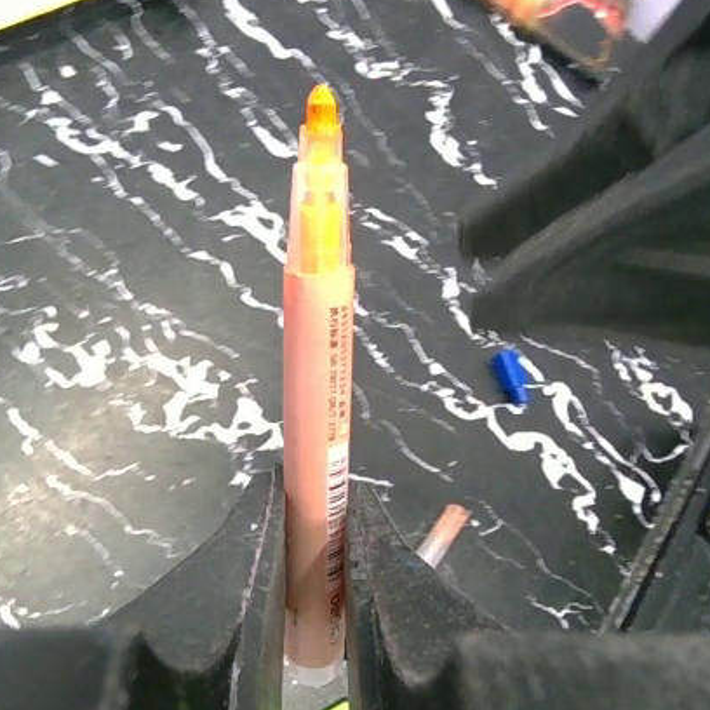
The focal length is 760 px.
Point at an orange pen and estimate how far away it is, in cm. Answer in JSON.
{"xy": [315, 270], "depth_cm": 10.7}
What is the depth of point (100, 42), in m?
0.427
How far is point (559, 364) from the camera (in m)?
0.489
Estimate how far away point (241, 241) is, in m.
0.425
